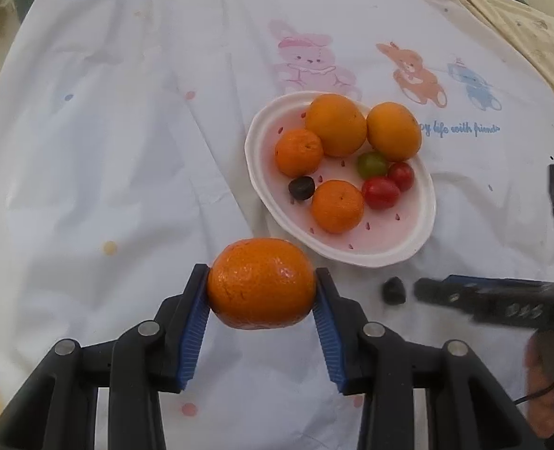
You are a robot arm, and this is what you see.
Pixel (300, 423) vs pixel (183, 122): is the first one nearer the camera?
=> yes
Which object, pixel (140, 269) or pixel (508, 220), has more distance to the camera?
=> pixel (508, 220)
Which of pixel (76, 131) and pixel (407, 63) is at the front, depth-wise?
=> pixel (76, 131)
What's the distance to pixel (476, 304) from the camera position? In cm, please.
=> approximately 14 centimetres
